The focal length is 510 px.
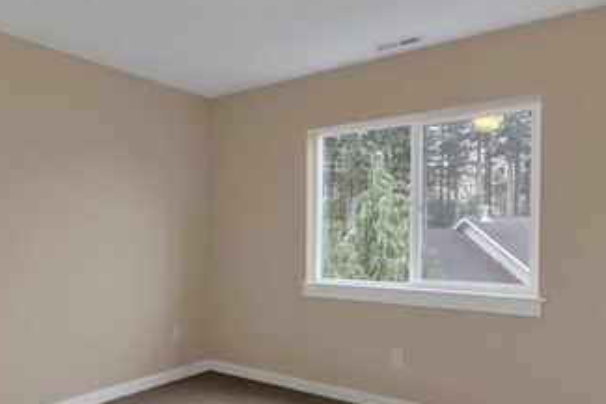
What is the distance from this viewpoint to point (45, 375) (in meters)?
3.02

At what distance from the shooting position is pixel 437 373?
340 centimetres

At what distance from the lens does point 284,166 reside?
4.14 m

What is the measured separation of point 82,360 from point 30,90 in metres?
1.85

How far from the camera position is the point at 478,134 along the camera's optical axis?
3.50 meters

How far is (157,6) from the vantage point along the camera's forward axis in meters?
2.71

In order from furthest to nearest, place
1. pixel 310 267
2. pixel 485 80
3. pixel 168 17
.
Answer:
pixel 310 267, pixel 485 80, pixel 168 17

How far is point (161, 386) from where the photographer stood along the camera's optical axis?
3.84 m

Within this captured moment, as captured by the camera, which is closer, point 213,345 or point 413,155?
point 413,155

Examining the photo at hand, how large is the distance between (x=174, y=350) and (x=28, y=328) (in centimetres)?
136

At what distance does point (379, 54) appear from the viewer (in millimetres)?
3661

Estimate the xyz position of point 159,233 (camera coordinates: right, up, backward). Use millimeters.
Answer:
(-1178, -261, -3949)

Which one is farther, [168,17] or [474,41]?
[474,41]

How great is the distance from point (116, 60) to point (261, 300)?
2175mm

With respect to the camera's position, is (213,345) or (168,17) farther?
(213,345)

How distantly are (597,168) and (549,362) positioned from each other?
3.60 feet

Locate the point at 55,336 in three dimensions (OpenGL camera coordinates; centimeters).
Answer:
(-166, -90, -309)

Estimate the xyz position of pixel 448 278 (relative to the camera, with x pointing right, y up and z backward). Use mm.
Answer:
(921, -520, -3527)

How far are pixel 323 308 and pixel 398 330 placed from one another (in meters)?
0.58

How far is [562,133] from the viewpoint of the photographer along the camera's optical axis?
3.14 meters

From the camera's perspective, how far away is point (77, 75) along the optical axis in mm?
3355

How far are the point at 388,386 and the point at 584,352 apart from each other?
1.18 metres

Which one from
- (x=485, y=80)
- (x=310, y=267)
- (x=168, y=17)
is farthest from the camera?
(x=310, y=267)
